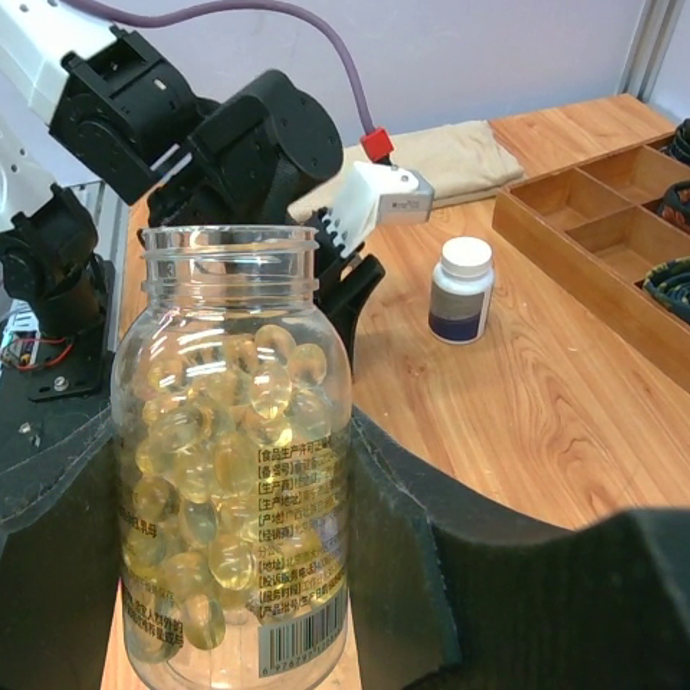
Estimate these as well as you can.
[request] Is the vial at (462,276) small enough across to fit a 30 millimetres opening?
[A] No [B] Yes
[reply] A
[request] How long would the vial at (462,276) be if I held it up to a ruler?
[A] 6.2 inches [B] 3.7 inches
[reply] B
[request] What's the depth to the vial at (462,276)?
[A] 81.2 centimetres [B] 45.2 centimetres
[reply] B
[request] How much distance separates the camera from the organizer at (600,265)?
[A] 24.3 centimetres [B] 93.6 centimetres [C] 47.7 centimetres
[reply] C
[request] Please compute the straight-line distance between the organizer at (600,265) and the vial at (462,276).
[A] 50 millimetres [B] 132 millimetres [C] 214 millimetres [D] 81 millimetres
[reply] B
